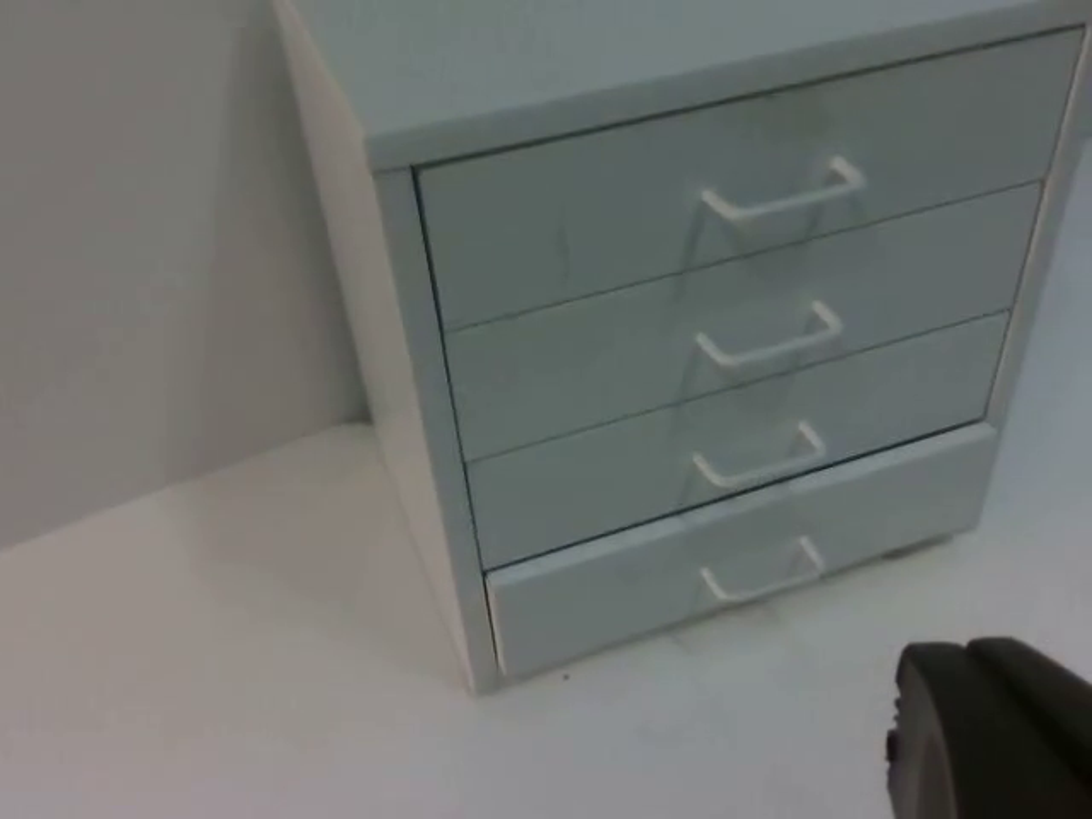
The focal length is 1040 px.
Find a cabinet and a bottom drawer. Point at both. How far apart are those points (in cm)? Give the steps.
Cabinet: at (514, 103), depth ≈ 41.3 cm
Bottom drawer: at (598, 598), depth ≈ 58.7 cm
Offset across the image ≈ 22.7 cm
Depth offset = 58.7 − 41.3 = 17.4 cm
Straight-line distance = √(offset across the image² + depth offset²) = √(22.7² + 17.4²) = 28.6 cm
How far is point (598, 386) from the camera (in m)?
0.505
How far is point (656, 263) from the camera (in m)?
0.474
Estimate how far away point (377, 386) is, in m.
0.659
